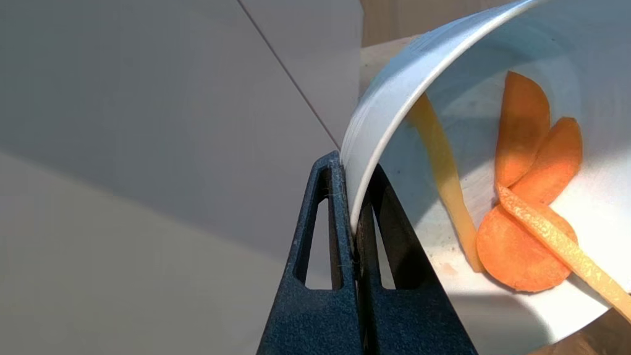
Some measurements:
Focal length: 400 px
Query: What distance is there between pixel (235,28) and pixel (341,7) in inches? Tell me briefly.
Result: The 3D distance between pixel (235,28) and pixel (341,7) comes to 14.2 inches.
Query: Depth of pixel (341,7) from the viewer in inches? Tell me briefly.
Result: The z-distance from the camera to pixel (341,7) is 26.7 inches.
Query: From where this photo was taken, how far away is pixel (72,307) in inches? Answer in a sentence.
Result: Seen from the camera, pixel (72,307) lies at a depth of 7.9 inches.
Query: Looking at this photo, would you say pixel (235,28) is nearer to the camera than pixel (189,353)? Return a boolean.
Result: false
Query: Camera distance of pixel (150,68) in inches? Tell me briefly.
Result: In camera coordinates, pixel (150,68) has a depth of 10.6 inches.
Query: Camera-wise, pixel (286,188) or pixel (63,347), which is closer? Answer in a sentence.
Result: When pixel (286,188) and pixel (63,347) are compared by distance to the camera, the closer is pixel (63,347).
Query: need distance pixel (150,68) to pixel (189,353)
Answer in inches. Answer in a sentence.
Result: Pixel (189,353) lies at a distance from pixel (150,68) of about 7.9 inches.
